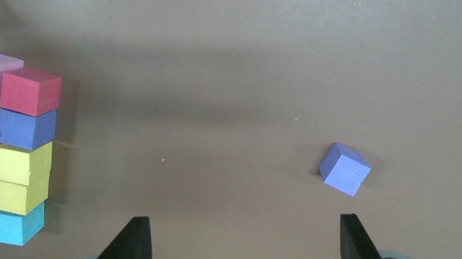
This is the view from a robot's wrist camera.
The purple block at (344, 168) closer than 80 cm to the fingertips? Yes
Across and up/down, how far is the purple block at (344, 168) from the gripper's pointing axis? 14.2 cm to the right, then 9.5 cm down
